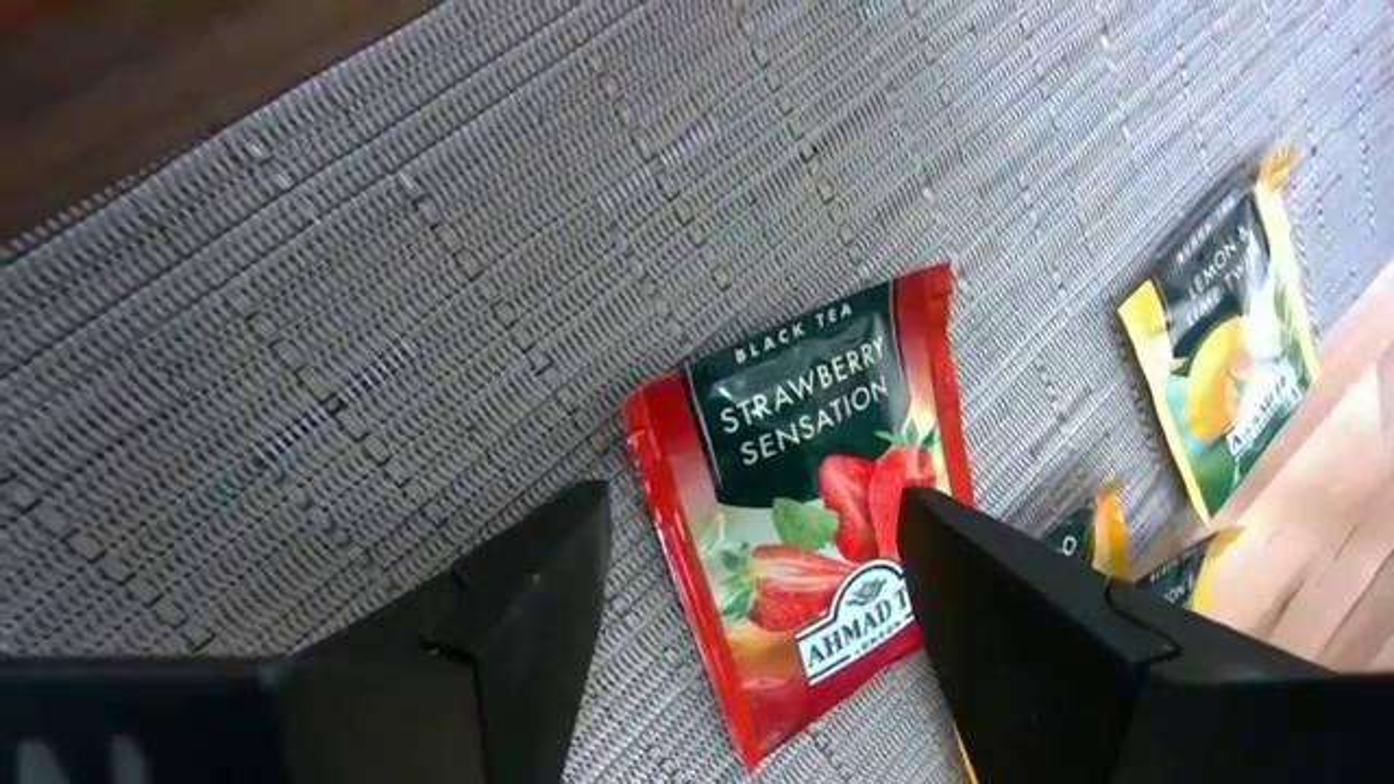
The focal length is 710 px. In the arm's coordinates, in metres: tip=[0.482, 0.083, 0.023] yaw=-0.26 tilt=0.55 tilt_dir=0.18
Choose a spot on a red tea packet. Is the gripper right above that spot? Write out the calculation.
Red tea packet: at (806, 512)
Where the gripper would land: (739, 508)
Offset right in the picture ≈ 0.013 m
Offset up in the picture ≈ -0.002 m
Picture right, in the arm's axes = (cos(yaw), sin(yaw)) = (cos(-0.26), sin(-0.26)) = (0.966, -0.257)
Picture up, in the arm's axes = (-sin(yaw), cos(yaw)) = (0.257, 0.966)
Move = offset right * picture right + offset up * picture up = 0.013 * (0.966, -0.257) + (-0.002) * (0.257, 0.966) = (0.012, -0.005) m
Goal = tip + move = (0.482, 0.083) + (0.012, -0.005) = (0.494, 0.078) m
Distance to move = sqrt(0.012^2 + (-0.005)^2) = 0.013 m
Lined up (within 0.02 m)? 0.013 < 0.02, so yes
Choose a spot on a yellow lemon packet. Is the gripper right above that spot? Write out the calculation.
Yellow lemon packet: at (1220, 327)
Where the gripper would land: (739, 508)
Offset right in the picture ≈ 0.134 m
Offset up in the picture ≈ 0.028 m
Picture right, in the arm's axes = (cos(yaw), sin(yaw)) = (cos(-0.26), sin(-0.26)) = (0.966, -0.257)
Picture up, in the arm's axes = (-sin(yaw), cos(yaw)) = (0.257, 0.966)
Move = offset right * picture right + offset up * picture up = 0.134 * (0.966, -0.257) + 0.028 * (0.257, 0.966) = (0.137, -0.007) m
Goal = tip + move = (0.482, 0.083) + (0.137, -0.007) = (0.619, 0.076) m
Distance to move = sqrt(0.137^2 + (-0.007)^2) = 0.137 m
Lined up (within 0.02 m)? 0.137 >= 0.02, so no
